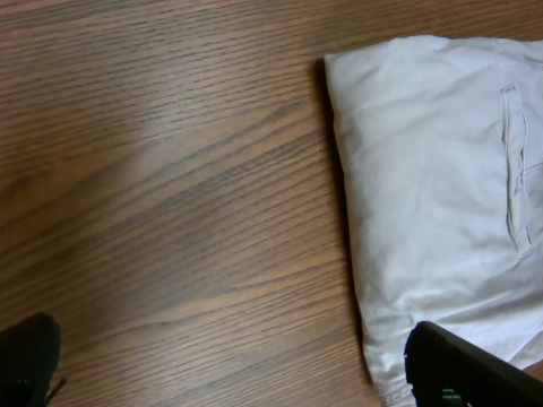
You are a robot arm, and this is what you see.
Lateral offset, tool tip to the cloth near x=466, y=145? (in m) Leave out the unit. Count right as positive. Answer: 0.20
Does the TCP fall short of the cloth near x=466, y=145 after 0.4 meters along its heading? (Y/N) Answer: N.
